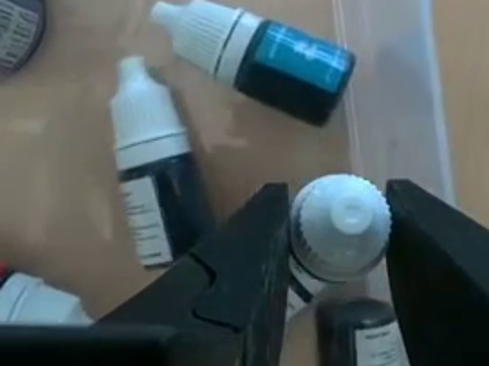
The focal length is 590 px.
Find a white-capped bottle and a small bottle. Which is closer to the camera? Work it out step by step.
White-capped bottle: at (341, 215), depth: about 9.2 cm
Small bottle: at (289, 69), depth: about 13.7 cm
Comparison: 9.2 < 13.7
Closer: white-capped bottle
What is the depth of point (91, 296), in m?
0.15
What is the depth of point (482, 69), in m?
0.15
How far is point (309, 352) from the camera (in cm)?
15.0
